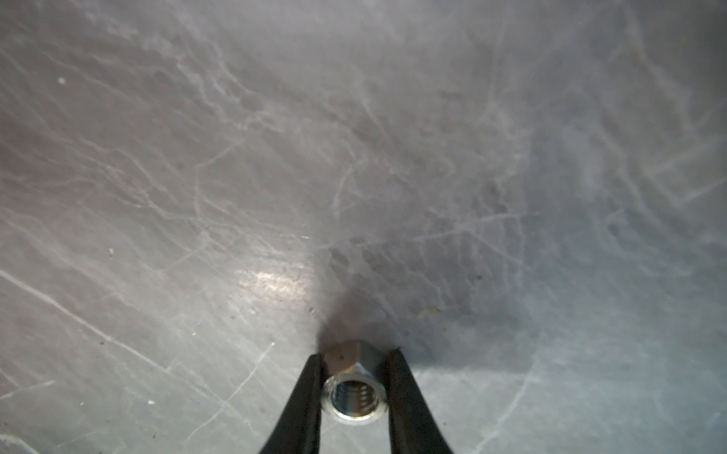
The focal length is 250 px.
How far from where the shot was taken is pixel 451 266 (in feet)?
0.277

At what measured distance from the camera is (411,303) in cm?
9.0

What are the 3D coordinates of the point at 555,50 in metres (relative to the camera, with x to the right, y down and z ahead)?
(0.051, -0.041, 0.065)

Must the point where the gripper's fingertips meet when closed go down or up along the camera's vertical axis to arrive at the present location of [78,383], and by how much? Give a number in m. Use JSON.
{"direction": "down", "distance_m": 0.018}

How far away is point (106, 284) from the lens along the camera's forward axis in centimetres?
9.8

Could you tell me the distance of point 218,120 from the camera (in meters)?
0.077

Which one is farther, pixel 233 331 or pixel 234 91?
pixel 233 331

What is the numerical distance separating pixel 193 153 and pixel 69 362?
0.369 ft

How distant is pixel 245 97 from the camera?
0.074 m

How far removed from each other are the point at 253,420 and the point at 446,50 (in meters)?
0.150

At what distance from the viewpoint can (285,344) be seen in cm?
9.9

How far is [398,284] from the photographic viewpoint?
0.088 metres

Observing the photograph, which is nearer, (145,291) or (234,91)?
(234,91)

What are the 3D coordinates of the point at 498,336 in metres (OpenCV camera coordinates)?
(0.051, 0.038, 0.091)

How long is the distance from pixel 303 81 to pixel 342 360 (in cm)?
8.5

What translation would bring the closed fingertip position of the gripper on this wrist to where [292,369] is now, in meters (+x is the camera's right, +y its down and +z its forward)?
(-0.026, 0.005, 0.008)

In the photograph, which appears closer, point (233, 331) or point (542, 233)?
point (542, 233)

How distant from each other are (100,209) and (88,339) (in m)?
0.058

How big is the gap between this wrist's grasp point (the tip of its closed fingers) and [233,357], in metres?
0.051

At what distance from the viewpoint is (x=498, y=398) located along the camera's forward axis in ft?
0.325

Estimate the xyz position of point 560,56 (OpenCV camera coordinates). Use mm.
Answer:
(53, -40, 66)

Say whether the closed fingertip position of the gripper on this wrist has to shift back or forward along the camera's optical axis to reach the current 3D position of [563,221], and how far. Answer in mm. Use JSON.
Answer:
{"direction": "back", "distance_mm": 18}

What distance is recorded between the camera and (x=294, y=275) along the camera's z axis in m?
0.090

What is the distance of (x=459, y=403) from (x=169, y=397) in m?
0.125

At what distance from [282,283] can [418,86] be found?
0.074 m
